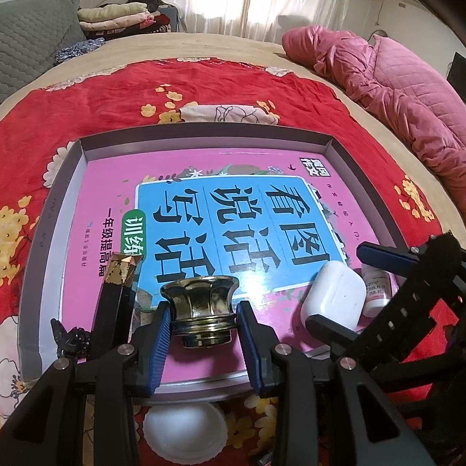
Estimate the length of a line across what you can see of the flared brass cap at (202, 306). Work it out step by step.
Actual size ≈ 3.6 cm
Endpoints: (198, 276), (209, 347)
Size in the image = sqrt((209 - 198)^2 + (347 - 276)^2) = 72 px
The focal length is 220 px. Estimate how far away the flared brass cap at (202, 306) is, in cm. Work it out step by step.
Distance from the camera = focal length * actual size / size in the image = 220 * 3.6 / 72 = 11.0 cm
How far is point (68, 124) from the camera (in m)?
0.238
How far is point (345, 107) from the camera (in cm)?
37.7
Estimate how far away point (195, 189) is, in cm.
18.6
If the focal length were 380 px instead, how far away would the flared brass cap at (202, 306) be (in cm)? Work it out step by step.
Distance from the camera = focal length * actual size / size in the image = 380 * 3.6 / 72 = 19.0 cm
